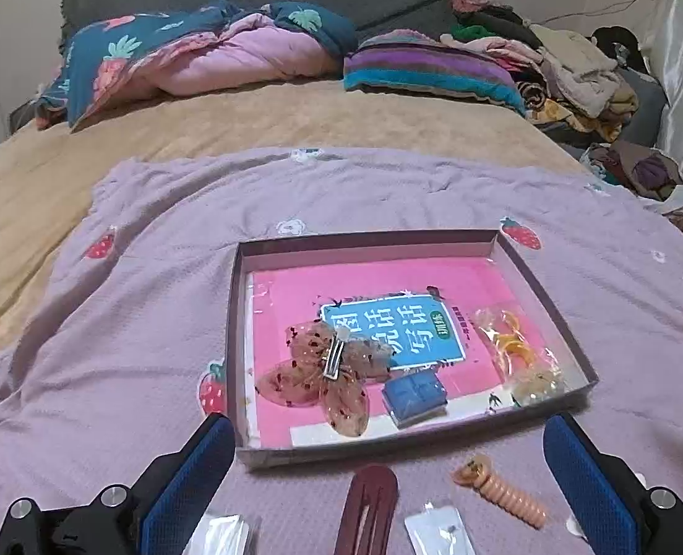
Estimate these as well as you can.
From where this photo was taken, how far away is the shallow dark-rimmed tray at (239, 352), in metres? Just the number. 0.316
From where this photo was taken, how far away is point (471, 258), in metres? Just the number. 0.446
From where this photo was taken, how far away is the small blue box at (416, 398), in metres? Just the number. 0.272
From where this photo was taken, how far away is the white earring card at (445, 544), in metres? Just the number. 0.197
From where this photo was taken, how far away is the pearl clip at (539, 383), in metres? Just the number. 0.279
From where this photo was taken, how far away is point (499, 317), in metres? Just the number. 0.352
